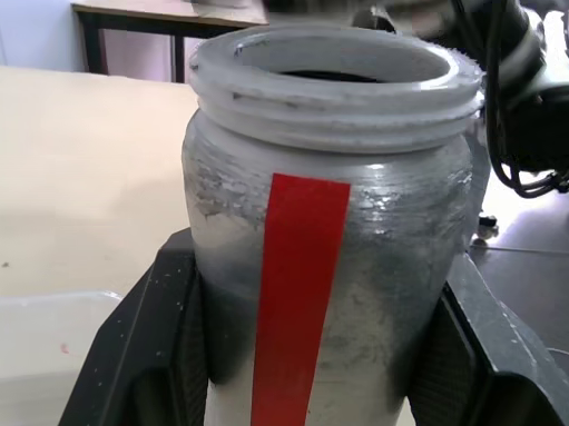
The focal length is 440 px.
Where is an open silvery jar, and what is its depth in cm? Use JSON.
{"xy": [327, 276], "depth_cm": 5.8}
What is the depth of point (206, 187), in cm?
6.2
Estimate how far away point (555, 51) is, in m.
0.31
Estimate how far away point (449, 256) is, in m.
0.06
